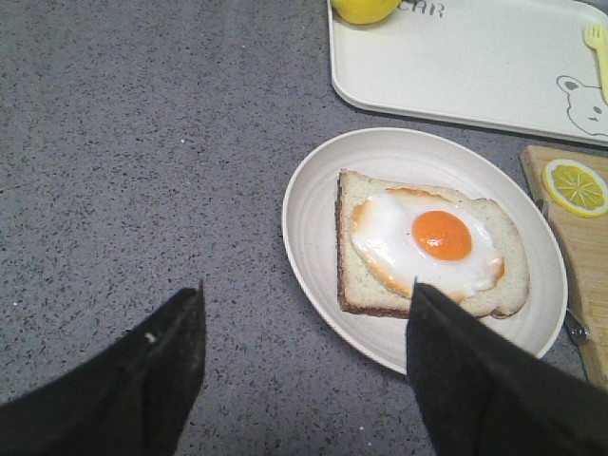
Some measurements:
Which would the camera see as farther away: the point at (418, 297) or the point at (143, 257)?
A) the point at (418, 297) B) the point at (143, 257)
B
How far would I have to move to get from the point at (41, 434) to the point at (85, 266) in a straight line?
A) 241 millimetres B) 114 millimetres
A
How far off is the point at (97, 257) from the point at (225, 211)?
A) 86 millimetres B) 43 millimetres
A
Between the point at (143, 257) and the point at (418, 297), how far is it?
A) 316 millimetres B) 223 millimetres C) 447 millimetres
B
the depth at the point at (225, 211)?
A) 175 millimetres B) 324 millimetres
B
So which is further, the point at (41, 434) or the point at (97, 257)?
A) the point at (41, 434) B) the point at (97, 257)
B
Can you tell if the point at (85, 266) is closer to the camera than the point at (448, 356)?
A) No B) Yes
A
